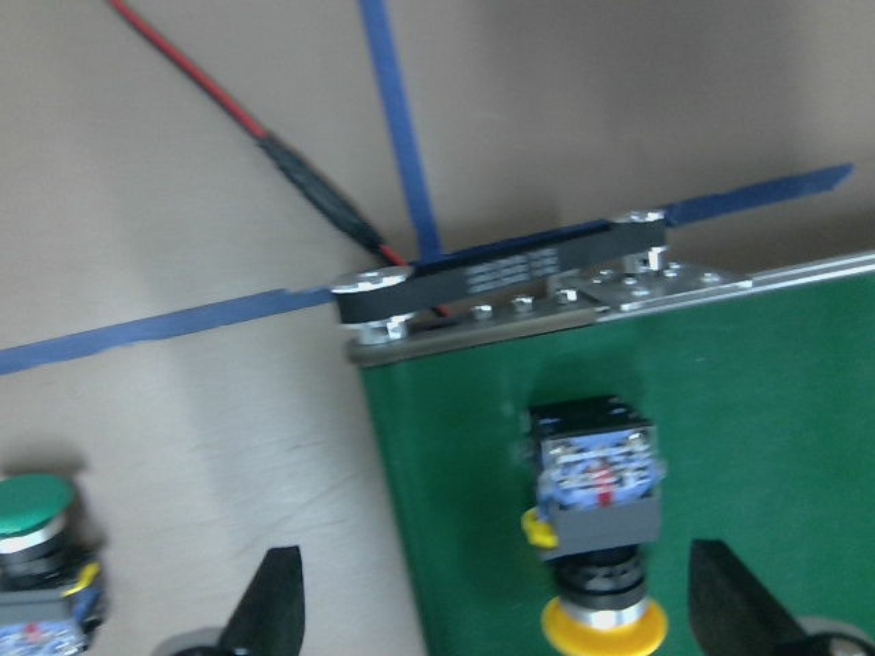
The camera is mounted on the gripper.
the green-capped button at [34, 499] L-R distance from jaws:
left 0.176 meters
forward distance from the fingertips along the gripper's pointing direction to the green-capped button at [34, 499]:
0.090 meters
